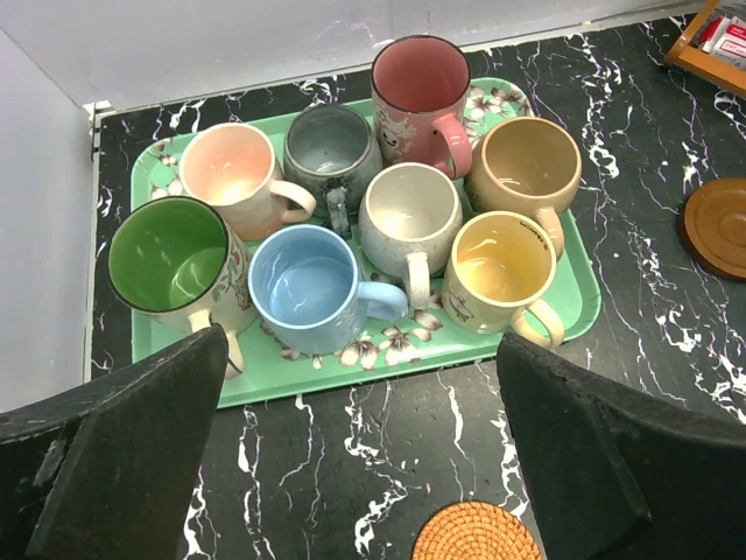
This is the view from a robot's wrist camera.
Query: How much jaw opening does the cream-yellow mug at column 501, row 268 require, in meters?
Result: 0.077 meters
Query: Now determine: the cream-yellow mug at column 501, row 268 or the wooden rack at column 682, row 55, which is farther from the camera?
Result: the wooden rack
